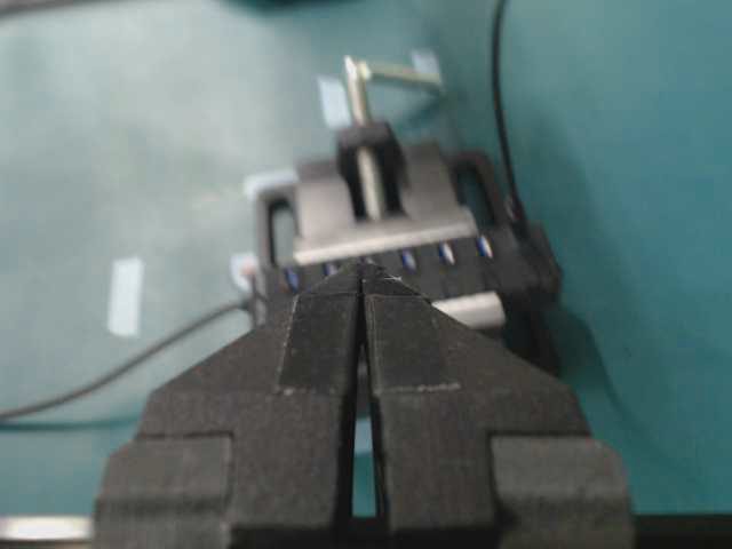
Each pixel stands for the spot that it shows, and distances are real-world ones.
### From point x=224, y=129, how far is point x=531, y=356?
29.0 cm

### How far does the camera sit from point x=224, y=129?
55.7 cm

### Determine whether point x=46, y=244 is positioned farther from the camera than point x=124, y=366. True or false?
True

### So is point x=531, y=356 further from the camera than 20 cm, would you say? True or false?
True

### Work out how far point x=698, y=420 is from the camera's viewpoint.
38.0 cm

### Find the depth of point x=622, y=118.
52.3 cm

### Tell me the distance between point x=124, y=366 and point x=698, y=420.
30.3 cm

